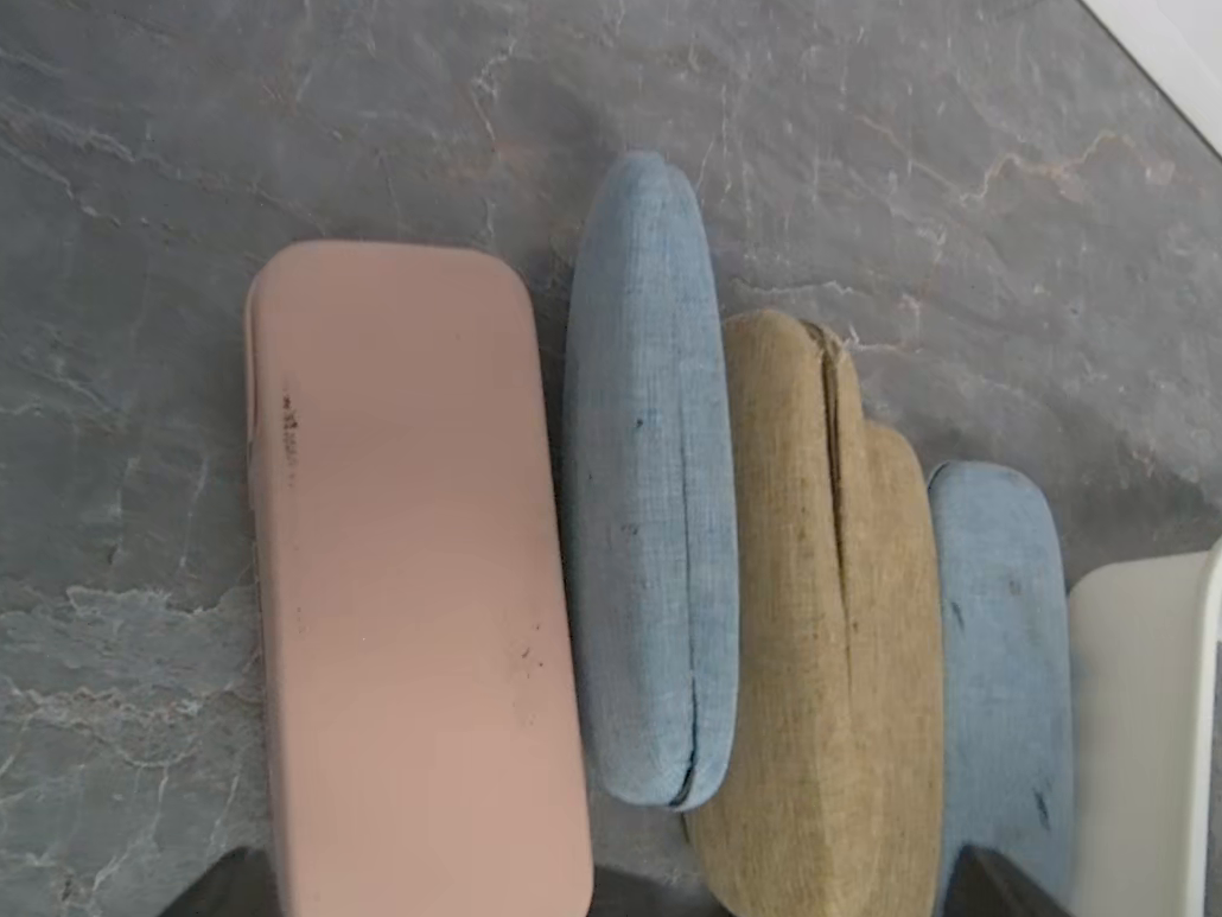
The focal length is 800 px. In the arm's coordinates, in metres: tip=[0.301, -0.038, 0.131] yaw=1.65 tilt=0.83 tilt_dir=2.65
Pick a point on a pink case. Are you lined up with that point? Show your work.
Pink case: pixel (414, 617)
Going straight down, the gripper lands at: (393, 749)
Offset right in the picture ≈ 0.003 m
Offset up in the picture ≈ 0.027 m
Picture right, in the arm's axes = (cos(yaw), sin(yaw)) = (cos(1.65), sin(1.65)) = (-0.079, 0.997)
Picture up, in the arm's axes = (-sin(yaw), cos(yaw)) = (-0.997, -0.079)
Move = offset right × picture right + offset up × picture up = 0.003 × (-0.079, 0.997) + 0.027 × (-0.997, -0.079) = (-0.027, 0.001) m
New position = tip + move = (0.301, -0.038) + (-0.027, 0.001) = (0.274, -0.037) m
Length of the move = √((-0.027)² + 0.001²) = 0.027 m
Lined up (within 0.02 m)? 0.027 ≥ 0.02, so no
